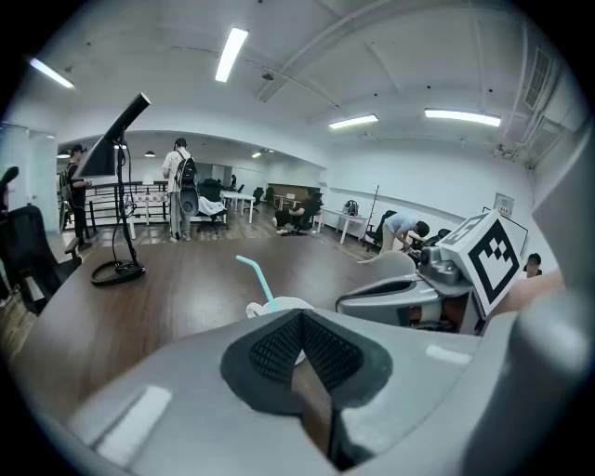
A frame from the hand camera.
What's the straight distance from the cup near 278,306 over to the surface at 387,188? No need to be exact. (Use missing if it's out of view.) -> 3.9 metres
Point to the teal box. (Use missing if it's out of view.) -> missing
